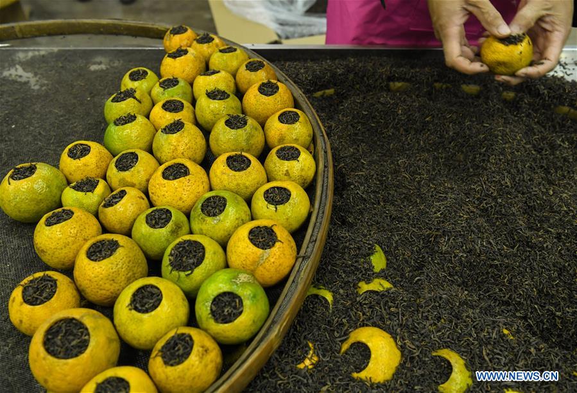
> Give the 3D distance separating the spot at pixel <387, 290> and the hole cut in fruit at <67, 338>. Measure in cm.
Estimated: 20.9 cm.
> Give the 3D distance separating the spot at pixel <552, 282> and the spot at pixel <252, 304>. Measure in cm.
Estimated: 22.8 cm.
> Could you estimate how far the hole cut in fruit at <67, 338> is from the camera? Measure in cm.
28.8 cm, roughly.
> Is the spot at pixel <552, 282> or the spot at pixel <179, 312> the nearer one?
The spot at pixel <179, 312>.
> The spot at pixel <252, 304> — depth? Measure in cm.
The camera is 30.9 cm from the spot at pixel <252, 304>.
